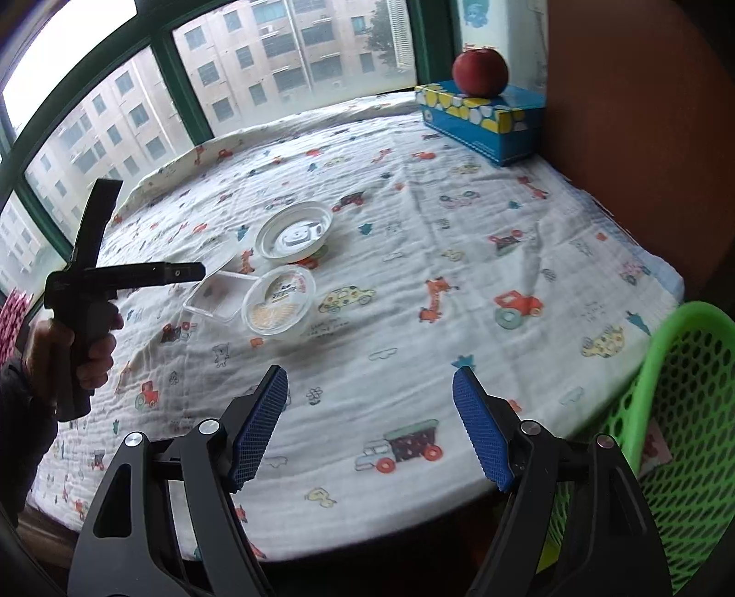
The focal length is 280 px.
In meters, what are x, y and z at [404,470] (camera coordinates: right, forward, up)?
(0.021, 0.152, -0.109)

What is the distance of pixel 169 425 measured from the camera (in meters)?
0.201

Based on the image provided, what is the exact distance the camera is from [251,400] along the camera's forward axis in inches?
3.45

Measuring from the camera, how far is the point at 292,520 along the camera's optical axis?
5.44 inches

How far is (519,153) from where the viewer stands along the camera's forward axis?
32.8 centimetres

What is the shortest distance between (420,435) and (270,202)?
0.369 meters

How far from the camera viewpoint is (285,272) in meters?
0.243

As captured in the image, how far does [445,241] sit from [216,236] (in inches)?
12.37

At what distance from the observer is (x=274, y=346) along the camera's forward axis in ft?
0.777

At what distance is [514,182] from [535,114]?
115mm

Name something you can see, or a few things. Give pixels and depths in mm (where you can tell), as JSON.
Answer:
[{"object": "blue tissue box", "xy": [483, 120], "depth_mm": 307}, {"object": "clear square tray", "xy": [215, 299]}, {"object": "red apple", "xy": [480, 71], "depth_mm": 282}, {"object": "labelled lid", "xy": [279, 307], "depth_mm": 222}, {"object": "green mesh basket", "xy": [679, 413]}, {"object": "white lid", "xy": [294, 232], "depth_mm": 316}]

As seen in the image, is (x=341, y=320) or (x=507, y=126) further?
(x=507, y=126)

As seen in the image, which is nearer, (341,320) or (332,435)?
(332,435)

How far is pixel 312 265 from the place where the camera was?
0.289m

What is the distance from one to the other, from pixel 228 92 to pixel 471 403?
757 mm

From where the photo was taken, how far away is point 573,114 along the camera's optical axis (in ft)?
0.750

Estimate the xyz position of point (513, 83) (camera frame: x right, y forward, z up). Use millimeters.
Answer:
(447, 609, 663)

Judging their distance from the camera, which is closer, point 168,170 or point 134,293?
point 134,293
